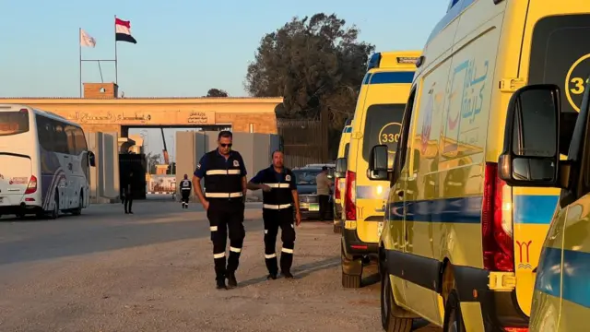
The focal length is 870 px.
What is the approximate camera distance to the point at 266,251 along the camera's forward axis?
12.3 m

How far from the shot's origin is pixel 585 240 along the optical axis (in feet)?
10.2

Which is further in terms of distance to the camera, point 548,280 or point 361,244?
point 361,244

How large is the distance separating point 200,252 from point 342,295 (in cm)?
627

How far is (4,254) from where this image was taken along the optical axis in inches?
633

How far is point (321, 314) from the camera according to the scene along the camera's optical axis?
920 centimetres

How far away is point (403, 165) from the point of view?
7527 mm

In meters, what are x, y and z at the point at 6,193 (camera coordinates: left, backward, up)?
(9.27, -27.97, -0.87)

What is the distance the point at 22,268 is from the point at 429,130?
29.8 feet

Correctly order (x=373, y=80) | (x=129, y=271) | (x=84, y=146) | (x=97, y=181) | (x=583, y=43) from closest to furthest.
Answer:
(x=583, y=43), (x=373, y=80), (x=129, y=271), (x=84, y=146), (x=97, y=181)

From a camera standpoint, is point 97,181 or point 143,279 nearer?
point 143,279

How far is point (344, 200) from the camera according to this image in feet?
35.0

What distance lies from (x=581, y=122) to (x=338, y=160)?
45.5 feet

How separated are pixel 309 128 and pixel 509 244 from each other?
53927 millimetres

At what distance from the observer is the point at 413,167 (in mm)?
6945

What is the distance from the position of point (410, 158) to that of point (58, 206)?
2572 centimetres

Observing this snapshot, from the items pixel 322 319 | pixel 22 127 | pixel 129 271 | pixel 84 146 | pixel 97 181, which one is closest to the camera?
pixel 322 319

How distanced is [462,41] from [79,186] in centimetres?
3074

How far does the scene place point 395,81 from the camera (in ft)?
34.9

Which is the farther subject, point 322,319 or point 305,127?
point 305,127

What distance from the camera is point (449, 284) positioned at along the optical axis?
18.4ft

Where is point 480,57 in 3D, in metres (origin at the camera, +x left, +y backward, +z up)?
(-1.10, -5.16, 0.64)

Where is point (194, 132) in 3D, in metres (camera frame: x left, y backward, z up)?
(5.75, -49.56, 1.92)
